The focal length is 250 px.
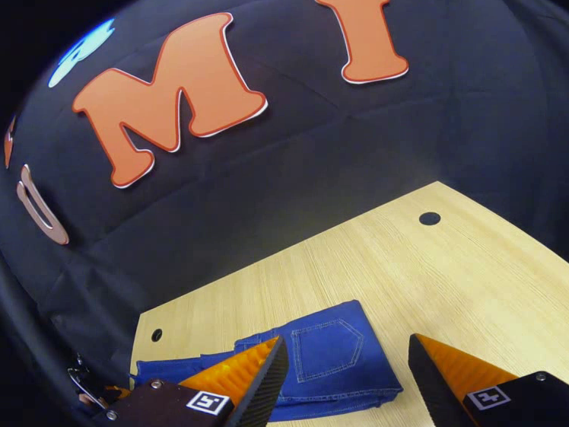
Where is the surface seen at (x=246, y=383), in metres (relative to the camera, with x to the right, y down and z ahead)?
(-0.024, 0.087, 0.087)

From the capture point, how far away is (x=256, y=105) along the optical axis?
0.406 metres

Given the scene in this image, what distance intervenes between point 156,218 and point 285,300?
34.8 cm

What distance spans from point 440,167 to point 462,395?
0.666 m

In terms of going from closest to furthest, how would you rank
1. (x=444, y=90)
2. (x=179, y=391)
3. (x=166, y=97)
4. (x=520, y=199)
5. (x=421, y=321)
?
1. (x=179, y=391)
2. (x=421, y=321)
3. (x=166, y=97)
4. (x=444, y=90)
5. (x=520, y=199)

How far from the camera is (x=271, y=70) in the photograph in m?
0.370

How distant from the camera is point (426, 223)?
48.0 centimetres

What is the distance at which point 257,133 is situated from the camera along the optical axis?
17.28 inches

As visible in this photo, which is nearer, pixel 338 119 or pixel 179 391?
pixel 179 391

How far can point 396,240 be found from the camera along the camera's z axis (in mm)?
479

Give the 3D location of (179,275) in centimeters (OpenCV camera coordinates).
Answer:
(-29.3, 17.8, 59.9)

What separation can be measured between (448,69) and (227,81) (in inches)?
19.30

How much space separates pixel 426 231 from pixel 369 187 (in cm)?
18.3

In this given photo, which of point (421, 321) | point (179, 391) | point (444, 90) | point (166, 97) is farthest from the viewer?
point (444, 90)

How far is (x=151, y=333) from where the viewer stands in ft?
1.840

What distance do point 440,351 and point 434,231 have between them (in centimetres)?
43.6

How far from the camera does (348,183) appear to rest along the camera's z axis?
0.542 metres

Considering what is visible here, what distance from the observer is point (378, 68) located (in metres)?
0.389

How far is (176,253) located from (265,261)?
0.767 feet

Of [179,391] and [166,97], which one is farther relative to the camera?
[166,97]

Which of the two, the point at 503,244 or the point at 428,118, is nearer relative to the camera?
the point at 503,244

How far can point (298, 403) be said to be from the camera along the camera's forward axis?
255 millimetres

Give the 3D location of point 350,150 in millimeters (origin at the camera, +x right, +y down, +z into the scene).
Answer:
(135, -157, 494)
